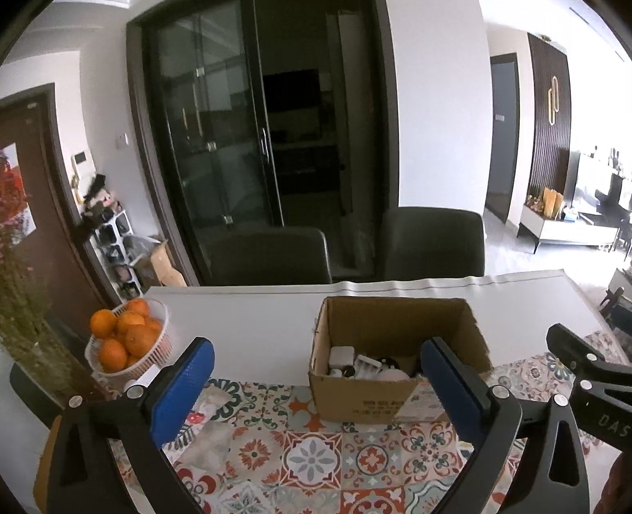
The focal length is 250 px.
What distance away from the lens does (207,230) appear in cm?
169.3

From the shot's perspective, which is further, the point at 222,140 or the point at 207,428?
the point at 222,140

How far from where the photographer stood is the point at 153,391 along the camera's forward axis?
67mm

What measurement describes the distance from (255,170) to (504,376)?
1.519m

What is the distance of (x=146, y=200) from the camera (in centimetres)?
143.2

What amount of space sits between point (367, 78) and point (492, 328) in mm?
1419

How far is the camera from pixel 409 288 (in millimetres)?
607

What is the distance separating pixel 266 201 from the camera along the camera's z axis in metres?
1.543

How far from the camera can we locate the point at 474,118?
1.053m

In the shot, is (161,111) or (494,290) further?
(161,111)

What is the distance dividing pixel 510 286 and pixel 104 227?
2.218 metres

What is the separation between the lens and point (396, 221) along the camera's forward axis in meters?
0.778

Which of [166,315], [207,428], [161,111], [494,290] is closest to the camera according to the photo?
[207,428]

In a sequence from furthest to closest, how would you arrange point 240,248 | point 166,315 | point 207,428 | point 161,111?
point 161,111 → point 240,248 → point 166,315 → point 207,428

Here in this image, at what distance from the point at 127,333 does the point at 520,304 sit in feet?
3.071

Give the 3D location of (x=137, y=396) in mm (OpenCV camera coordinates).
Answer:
(-64, 48, 62)

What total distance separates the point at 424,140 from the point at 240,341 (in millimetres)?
1290

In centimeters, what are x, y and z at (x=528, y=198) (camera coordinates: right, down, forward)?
(224.1, -65.3, 189.9)

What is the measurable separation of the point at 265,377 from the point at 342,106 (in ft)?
4.788

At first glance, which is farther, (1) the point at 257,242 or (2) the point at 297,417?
(1) the point at 257,242

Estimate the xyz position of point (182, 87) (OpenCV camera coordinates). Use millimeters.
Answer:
(-825, -1058, 1131)

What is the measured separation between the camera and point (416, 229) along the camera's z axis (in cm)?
77.1

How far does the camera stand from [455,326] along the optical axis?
0.372 m
